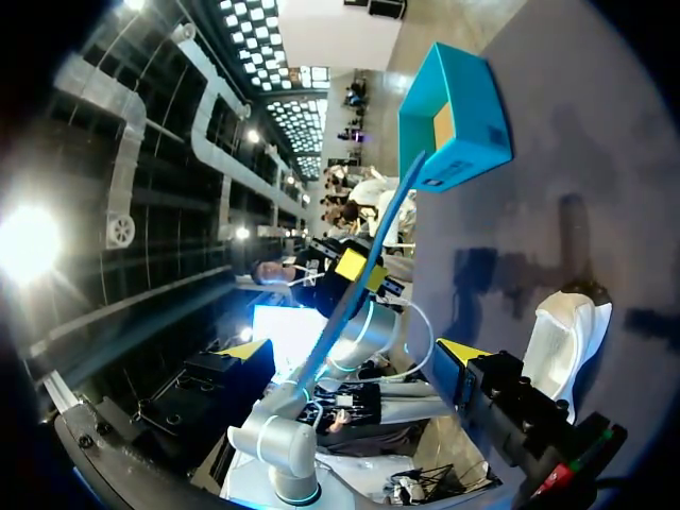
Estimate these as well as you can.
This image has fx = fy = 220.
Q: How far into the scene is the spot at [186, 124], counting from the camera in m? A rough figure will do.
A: About 3.2 m.
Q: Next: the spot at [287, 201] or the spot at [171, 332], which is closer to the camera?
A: Should be the spot at [171, 332].
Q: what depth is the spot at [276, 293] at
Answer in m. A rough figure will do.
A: Maybe 6.5 m.
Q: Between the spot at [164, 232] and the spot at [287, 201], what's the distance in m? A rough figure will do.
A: That's roughly 4.6 m.
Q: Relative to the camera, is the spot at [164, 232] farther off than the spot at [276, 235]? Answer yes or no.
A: no
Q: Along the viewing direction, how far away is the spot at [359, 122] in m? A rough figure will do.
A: 6.3 m or so.
